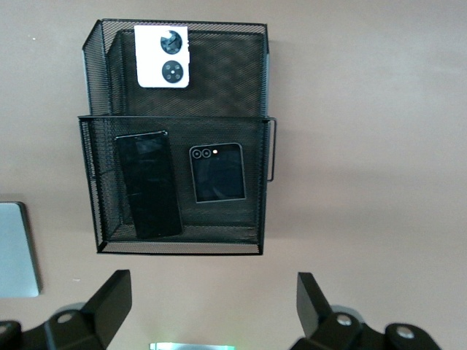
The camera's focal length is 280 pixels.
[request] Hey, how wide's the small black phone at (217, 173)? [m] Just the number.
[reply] 0.070
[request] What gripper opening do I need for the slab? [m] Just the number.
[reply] 0.069
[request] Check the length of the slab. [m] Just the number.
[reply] 0.152
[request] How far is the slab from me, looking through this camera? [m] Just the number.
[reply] 0.397
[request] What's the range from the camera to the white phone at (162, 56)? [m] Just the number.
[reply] 0.404
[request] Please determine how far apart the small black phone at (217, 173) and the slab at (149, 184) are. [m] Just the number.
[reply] 0.096
